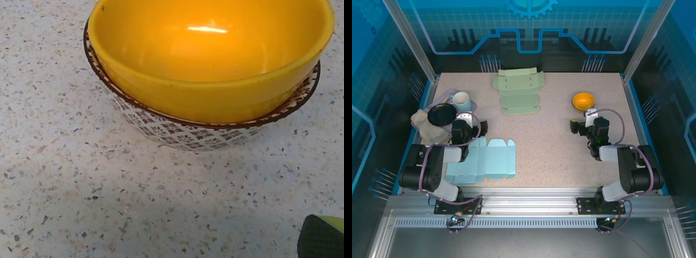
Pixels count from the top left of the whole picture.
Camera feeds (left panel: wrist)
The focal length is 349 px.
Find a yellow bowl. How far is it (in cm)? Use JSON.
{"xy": [212, 35], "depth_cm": 20.3}
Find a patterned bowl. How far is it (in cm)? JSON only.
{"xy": [195, 131], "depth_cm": 14.6}
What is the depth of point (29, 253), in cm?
16.6
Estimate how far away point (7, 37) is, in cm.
26.7
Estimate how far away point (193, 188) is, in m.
0.191
